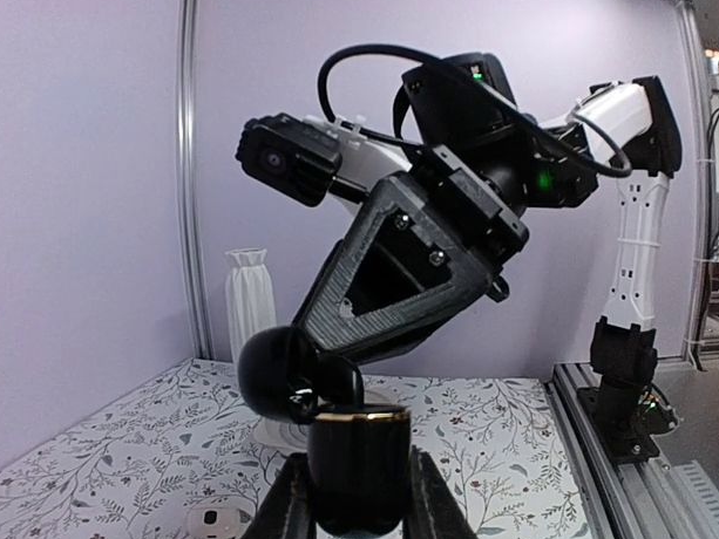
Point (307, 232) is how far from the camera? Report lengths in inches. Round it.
30in.
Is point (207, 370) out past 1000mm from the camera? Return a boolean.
False
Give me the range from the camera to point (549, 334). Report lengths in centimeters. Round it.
67cm.
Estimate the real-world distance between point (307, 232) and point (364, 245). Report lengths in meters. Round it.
0.61m.
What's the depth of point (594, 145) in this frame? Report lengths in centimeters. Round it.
28cm.
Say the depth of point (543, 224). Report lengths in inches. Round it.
25in.
